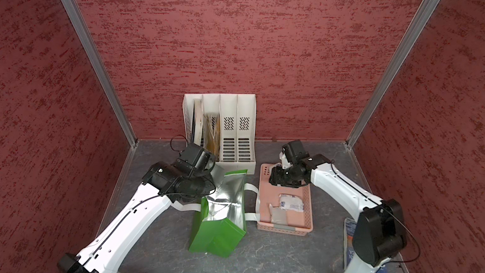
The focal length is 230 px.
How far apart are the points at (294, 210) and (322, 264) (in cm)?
22.2
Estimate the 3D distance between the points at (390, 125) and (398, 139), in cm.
8.2
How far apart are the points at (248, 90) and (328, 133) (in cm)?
52.0
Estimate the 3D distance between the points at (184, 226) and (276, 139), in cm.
67.5
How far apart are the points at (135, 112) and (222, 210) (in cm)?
64.8
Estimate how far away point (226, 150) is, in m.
1.20
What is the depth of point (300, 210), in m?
0.95
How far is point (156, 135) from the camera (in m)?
1.25
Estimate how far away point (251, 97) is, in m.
1.05
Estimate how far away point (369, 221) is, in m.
0.46
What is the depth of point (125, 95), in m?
1.05
